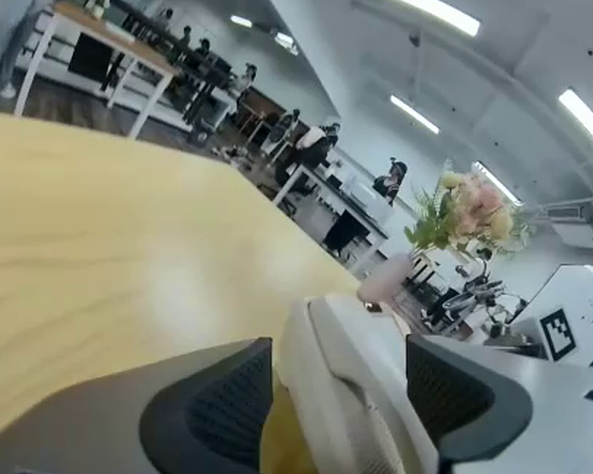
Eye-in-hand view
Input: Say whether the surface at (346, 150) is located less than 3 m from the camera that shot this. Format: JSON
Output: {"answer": false}
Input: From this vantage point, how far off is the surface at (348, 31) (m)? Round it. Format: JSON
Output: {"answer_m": 3.3}
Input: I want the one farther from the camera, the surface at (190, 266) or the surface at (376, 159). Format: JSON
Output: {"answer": "surface at (376, 159)"}
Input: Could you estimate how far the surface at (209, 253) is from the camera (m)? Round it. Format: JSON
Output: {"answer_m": 0.3}
